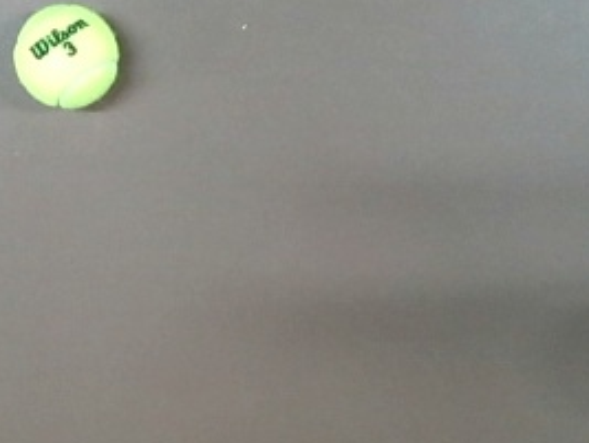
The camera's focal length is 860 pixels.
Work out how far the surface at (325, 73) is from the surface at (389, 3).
0.065 metres

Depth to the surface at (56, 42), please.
0.522 metres

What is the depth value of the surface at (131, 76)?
0.589 metres

